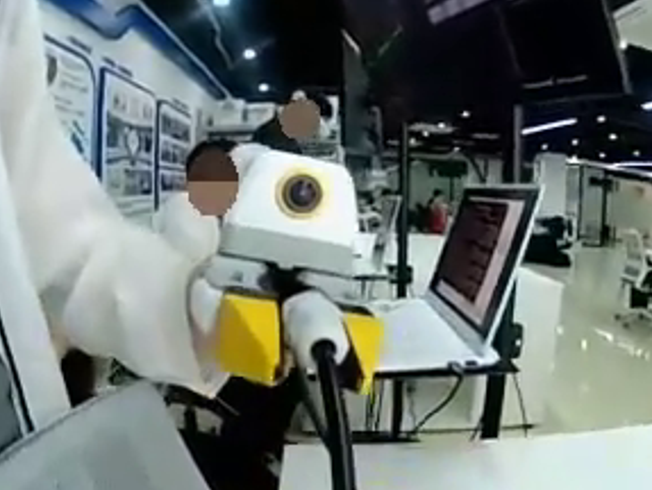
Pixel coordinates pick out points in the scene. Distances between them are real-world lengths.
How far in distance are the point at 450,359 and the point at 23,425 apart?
20.65 inches

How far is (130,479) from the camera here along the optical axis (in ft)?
0.987

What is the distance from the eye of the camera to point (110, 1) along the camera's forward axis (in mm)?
2653

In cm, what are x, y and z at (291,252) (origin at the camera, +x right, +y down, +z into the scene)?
(-1.9, 0.4, 26.5)

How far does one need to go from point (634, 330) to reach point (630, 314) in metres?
0.173

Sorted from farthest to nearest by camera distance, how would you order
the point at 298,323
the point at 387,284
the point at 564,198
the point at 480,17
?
the point at 564,198 → the point at 387,284 → the point at 480,17 → the point at 298,323

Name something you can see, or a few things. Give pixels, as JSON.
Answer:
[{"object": "cable", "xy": [335, 434]}]

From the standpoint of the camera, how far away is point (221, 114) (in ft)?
16.233

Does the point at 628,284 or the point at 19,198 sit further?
the point at 628,284

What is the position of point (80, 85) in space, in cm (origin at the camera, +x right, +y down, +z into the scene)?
(-134.4, -93.2, 231.4)

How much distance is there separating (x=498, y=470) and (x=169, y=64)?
13.460 ft

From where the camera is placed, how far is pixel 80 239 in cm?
35.6

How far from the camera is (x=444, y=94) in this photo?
768 mm

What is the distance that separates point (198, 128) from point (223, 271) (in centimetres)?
482.3

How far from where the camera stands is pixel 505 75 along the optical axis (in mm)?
615

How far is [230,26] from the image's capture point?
14.850 feet

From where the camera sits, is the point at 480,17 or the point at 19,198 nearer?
the point at 19,198

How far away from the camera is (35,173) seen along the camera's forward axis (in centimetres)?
33.7
